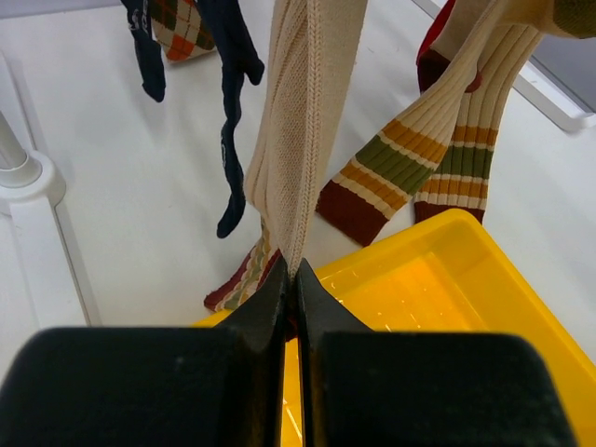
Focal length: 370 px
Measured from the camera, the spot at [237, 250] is 340 mm away.
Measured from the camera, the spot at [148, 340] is 34 mm away.
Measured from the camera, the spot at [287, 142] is 126 mm away.
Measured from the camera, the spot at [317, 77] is 112 mm away.
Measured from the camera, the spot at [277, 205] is 136 mm away.
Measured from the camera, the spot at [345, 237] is 365 mm away.
